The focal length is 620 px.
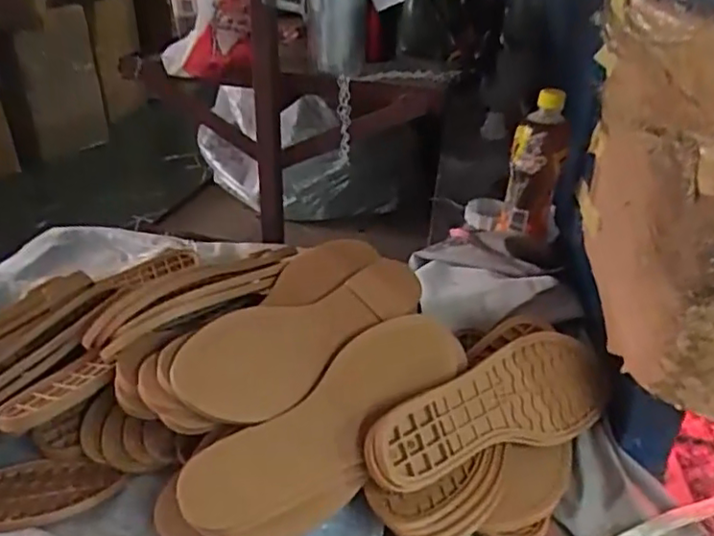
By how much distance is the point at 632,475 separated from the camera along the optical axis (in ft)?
1.65

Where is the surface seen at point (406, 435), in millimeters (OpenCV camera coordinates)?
(35, 119, 441)

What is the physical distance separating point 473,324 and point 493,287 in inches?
2.34

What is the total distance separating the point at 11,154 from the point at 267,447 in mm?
2444

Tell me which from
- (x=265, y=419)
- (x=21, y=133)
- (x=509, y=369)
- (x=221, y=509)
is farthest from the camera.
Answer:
(x=21, y=133)

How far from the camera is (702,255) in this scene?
15.61 inches

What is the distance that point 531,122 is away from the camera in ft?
2.41

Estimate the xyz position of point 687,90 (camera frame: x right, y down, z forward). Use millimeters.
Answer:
(209, -112, 392)

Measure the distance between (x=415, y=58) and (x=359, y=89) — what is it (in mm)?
196

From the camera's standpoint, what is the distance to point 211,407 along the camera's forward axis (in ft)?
1.43

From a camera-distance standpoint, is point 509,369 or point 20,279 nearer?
point 509,369

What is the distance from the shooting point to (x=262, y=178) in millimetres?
1005

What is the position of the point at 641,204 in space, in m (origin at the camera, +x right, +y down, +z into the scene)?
(0.226, -0.051, 0.490)

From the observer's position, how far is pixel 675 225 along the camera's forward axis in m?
0.42

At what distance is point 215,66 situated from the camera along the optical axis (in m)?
0.88

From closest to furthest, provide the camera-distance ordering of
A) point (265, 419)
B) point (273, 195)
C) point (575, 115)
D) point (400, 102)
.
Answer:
point (265, 419)
point (575, 115)
point (400, 102)
point (273, 195)

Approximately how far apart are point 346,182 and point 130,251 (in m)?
0.45

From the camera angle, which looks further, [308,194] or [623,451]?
[308,194]

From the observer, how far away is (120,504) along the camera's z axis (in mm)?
483

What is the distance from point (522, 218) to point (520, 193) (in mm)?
33

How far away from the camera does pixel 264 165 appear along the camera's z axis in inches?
37.73

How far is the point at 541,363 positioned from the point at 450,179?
71.5 cm

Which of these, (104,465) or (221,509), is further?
(104,465)
